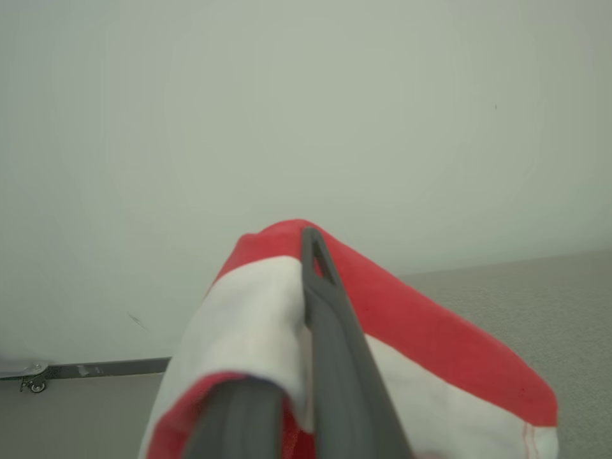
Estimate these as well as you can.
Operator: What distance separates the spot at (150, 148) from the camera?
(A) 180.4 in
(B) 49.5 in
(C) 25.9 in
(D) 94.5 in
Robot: (C) 25.9 in
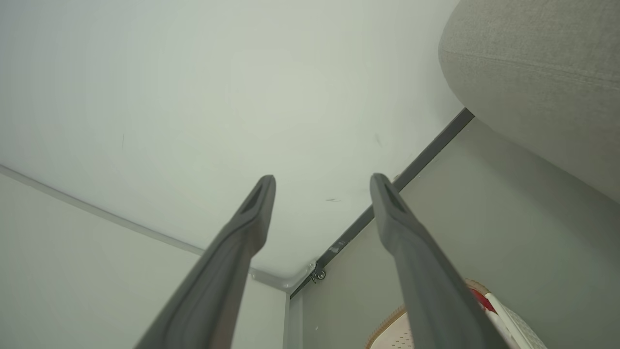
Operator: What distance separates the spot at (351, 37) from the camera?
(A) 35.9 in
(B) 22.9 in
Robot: (B) 22.9 in
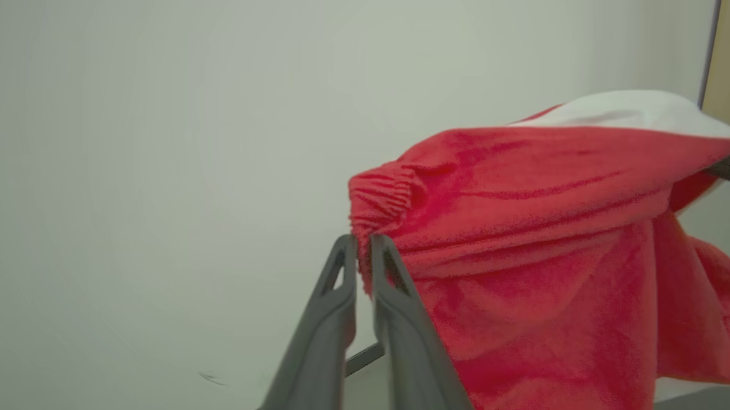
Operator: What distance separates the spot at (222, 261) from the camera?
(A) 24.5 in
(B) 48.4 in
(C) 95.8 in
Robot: (A) 24.5 in
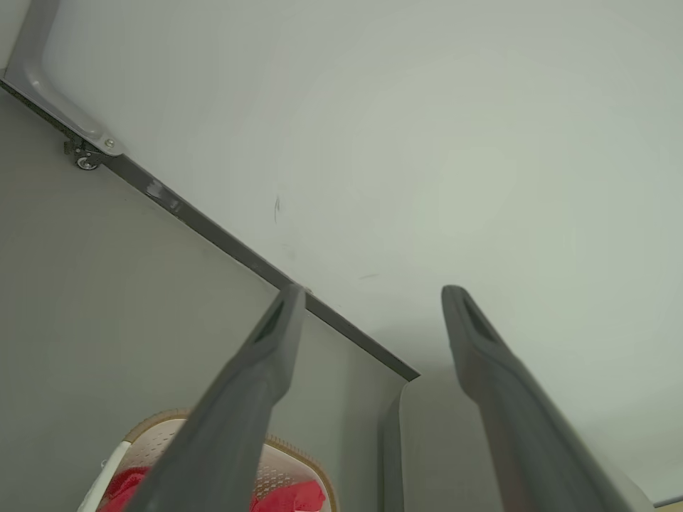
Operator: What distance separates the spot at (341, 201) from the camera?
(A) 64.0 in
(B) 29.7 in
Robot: (B) 29.7 in
